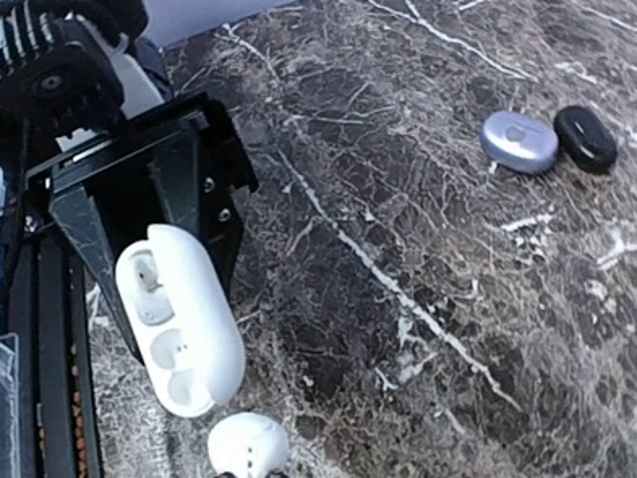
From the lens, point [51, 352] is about 360 millimeters away.
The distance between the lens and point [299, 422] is 309 millimeters.
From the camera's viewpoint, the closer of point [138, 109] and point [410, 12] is point [138, 109].
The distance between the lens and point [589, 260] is 346 millimeters.
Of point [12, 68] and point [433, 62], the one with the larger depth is point [433, 62].
